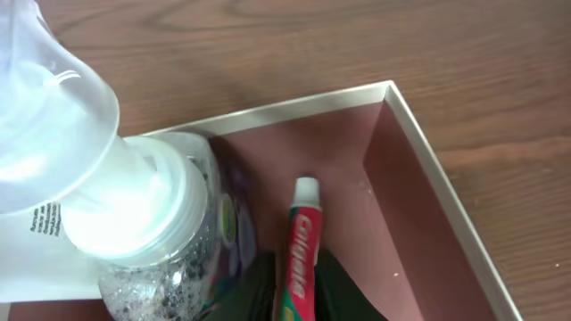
Let me know the depth of the spot at pixel (269, 42). Tell me briefly. 297 millimetres or so.
what is distance of the spot at pixel (131, 81) to the camera
Tell me briefly. 285 millimetres, roughly.
camera to the spot at pixel (111, 152) distance pls
Answer in a sentence. It's 67 millimetres away.
Along the camera's viewing axis, how much farther is the spot at pixel (421, 197) than the spot at pixel (175, 187)? Tell me briefly. 53 millimetres, approximately.
If I'm looking through this camera, how far away is the spot at pixel (308, 60)? Tell me briefly. 282 millimetres or so.
Work out how far the spot at pixel (334, 32) is from the camera's viewpoint. Tell me briefly. About 297 millimetres.
Estimate the real-world distance between the spot at pixel (111, 152) and the spot at pixel (269, 42). Tell me briefly. Around 260 millimetres.
